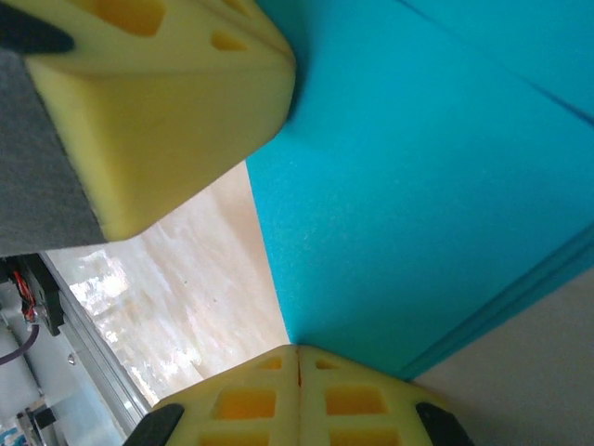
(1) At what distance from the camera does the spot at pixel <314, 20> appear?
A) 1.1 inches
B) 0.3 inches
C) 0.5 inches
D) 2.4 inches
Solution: D) 2.4 inches
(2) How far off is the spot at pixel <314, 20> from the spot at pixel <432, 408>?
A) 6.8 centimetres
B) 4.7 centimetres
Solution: A) 6.8 centimetres
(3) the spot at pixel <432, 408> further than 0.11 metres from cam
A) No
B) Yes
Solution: A) No
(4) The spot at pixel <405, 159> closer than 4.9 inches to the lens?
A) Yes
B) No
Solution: A) Yes
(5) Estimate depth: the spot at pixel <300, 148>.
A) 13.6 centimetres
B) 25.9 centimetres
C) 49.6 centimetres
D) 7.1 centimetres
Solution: D) 7.1 centimetres
